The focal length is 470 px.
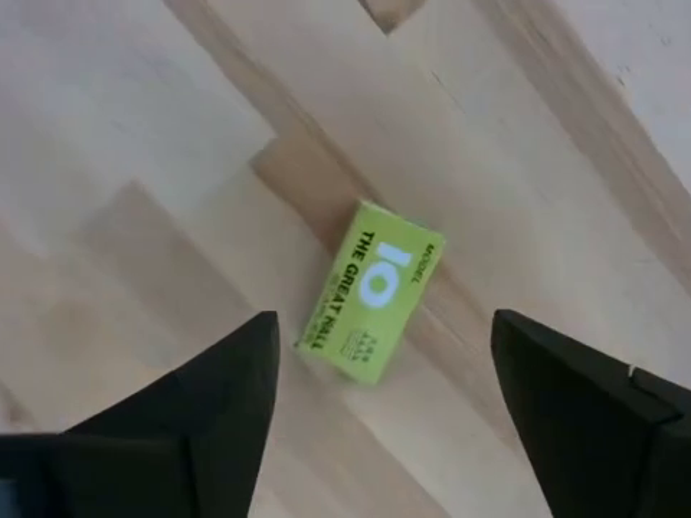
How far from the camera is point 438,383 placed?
154 millimetres

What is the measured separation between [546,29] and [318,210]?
8.4 cm

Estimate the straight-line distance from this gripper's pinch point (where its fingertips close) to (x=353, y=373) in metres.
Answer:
0.045

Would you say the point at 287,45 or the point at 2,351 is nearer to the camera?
the point at 287,45

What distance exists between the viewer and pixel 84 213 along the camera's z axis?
14.7cm

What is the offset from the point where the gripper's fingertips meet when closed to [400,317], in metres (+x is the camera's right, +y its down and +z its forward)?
(0.005, 0.000, 0.037)

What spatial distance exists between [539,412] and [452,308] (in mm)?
64

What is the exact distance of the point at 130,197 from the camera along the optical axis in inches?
5.73

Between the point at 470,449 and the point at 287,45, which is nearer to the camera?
the point at 287,45

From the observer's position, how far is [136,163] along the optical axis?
0.143m

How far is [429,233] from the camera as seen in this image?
14.3cm

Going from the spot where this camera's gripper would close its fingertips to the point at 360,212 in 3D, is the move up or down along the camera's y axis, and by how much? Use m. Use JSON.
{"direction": "up", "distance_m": 0.032}

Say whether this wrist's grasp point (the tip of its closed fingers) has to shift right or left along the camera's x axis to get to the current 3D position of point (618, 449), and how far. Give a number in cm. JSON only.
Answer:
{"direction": "right", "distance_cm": 2.7}

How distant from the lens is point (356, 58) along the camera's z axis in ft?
0.443

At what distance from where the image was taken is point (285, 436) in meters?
0.159

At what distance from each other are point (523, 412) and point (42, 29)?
16.4 cm

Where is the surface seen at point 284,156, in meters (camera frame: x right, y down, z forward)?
(-0.018, -0.031, 0.141)

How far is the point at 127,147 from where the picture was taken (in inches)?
5.61

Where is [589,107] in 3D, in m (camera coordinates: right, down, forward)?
(0.072, -0.045, 0.135)

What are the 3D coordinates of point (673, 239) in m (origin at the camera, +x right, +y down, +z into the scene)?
(0.102, -0.006, 0.142)

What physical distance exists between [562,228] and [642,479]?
94 mm

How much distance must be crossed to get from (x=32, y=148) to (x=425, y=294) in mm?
129

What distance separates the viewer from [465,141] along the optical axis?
13.9cm

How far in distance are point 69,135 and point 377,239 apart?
0.099 m
